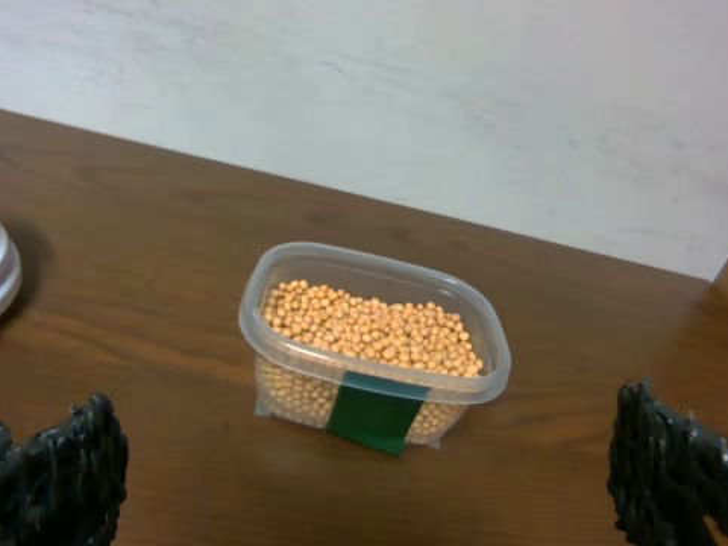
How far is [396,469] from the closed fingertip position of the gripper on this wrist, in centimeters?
20.9

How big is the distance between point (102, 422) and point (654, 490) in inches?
3.71

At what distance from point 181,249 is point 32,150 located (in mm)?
243

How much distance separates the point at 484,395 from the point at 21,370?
26.5cm

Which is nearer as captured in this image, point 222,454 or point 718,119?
point 222,454

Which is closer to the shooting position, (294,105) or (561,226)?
(294,105)

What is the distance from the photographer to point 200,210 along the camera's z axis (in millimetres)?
490

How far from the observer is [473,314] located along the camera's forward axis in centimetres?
33.7

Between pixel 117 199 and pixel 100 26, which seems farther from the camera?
pixel 100 26

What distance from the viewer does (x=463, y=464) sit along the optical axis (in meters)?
0.301

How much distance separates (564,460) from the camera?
1.056 ft

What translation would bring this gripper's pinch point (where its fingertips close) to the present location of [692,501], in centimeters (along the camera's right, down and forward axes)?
(4.7, -0.3, -2.7)

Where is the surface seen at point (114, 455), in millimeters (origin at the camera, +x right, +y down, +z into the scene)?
(-47, 35, 92)

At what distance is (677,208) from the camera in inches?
25.20

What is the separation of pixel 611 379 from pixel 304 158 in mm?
407

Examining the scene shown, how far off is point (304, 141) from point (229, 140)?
0.089m

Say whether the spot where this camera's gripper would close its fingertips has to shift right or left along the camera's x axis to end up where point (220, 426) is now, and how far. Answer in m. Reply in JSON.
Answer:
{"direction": "left", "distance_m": 0.081}

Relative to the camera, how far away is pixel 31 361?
290 mm

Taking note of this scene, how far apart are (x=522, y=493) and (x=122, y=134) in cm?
56.4

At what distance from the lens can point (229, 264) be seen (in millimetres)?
422

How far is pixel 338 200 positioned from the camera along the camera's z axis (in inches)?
23.01

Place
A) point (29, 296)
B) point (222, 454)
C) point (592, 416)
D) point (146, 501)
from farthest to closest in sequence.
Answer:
1. point (592, 416)
2. point (29, 296)
3. point (222, 454)
4. point (146, 501)

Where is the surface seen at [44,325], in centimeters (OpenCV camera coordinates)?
(-20.8, 3.4, 31.6)

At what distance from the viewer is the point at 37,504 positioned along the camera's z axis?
0.237ft

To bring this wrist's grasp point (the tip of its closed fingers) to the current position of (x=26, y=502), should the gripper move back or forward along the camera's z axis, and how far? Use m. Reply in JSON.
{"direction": "back", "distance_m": 0.025}

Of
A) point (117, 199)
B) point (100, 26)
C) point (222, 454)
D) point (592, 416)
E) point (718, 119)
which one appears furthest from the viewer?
point (718, 119)

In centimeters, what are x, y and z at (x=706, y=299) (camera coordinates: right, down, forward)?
(41.8, 3.2, 60.1)
